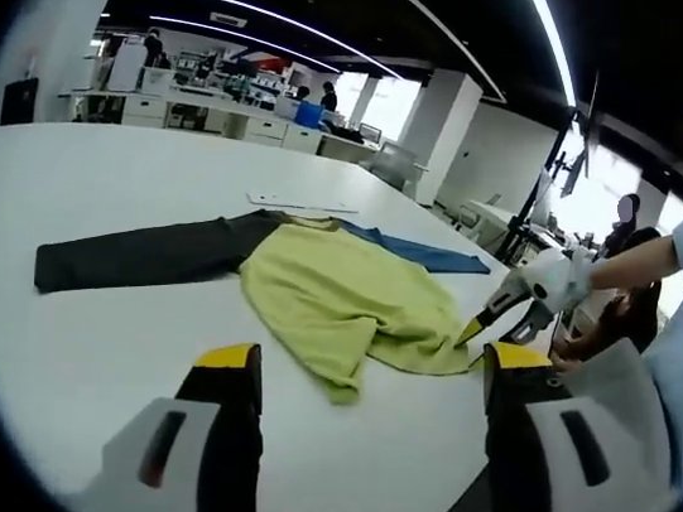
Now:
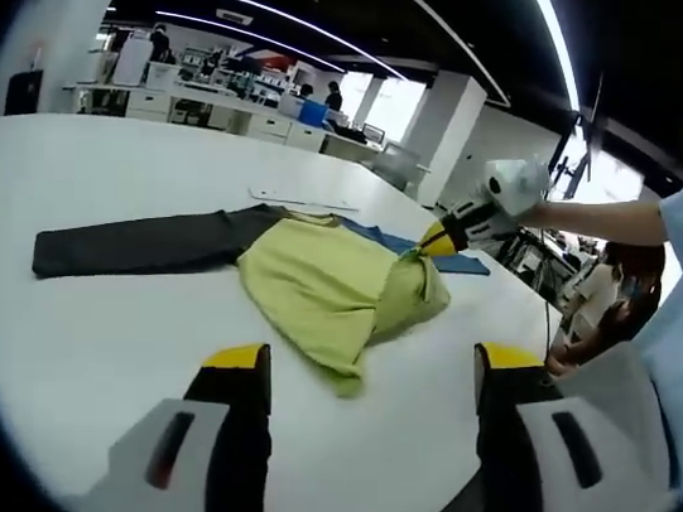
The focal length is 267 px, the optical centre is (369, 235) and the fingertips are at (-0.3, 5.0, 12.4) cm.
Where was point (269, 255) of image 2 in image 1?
[270, 262]
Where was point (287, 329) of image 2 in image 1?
[286, 338]
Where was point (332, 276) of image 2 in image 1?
[333, 282]
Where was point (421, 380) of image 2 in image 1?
[422, 385]
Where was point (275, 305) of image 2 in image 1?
[276, 314]
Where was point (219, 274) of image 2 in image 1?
[220, 282]
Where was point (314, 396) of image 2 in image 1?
[312, 405]
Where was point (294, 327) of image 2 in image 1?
[294, 336]
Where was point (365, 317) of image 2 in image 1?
[365, 325]
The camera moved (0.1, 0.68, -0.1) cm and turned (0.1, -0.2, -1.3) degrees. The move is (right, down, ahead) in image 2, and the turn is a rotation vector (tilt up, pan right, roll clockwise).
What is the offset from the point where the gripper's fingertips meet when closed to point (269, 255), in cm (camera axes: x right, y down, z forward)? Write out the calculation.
In image 1: (270, 262)
Lens distortion: small
Corrected for the turn = (270, 262) rotated by (-0.1, 0.2, 1.3) degrees = (270, 260)
Disparity in y = 260 − 255 = 5 px, too small to triangulate
Depth by eye ≈ 35.0 cm
Right of the camera ≈ -13.9 cm
Down from the camera ≈ 2.8 cm
From the fingertips = (right, down, depth) − fingertips = (-13.9, 2.8, 35.0) − (-0.3, 5.0, 12.4) = (-13.6, -2.2, 22.6) cm
Is that point where the fingertips would close? no
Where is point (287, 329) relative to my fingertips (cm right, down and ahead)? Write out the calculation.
In image 1: (286, 338)
Lens distortion: small
Corrected for the turn = (286, 338) rotated by (-0.1, 0.2, 1.3) degrees = (285, 337)
Disparity in y = 337 − 329 = 8 px, too small to triangulate
Depth by eye ≈ 25.2 cm
Right of the camera ≈ -8.5 cm
Down from the camera ≈ 9.7 cm
From the fingertips = (right, down, depth) − fingertips = (-8.5, 9.7, 25.2) − (-0.3, 5.0, 12.4) = (-8.2, 4.7, 12.8) cm
Is that point where the fingertips would close? no
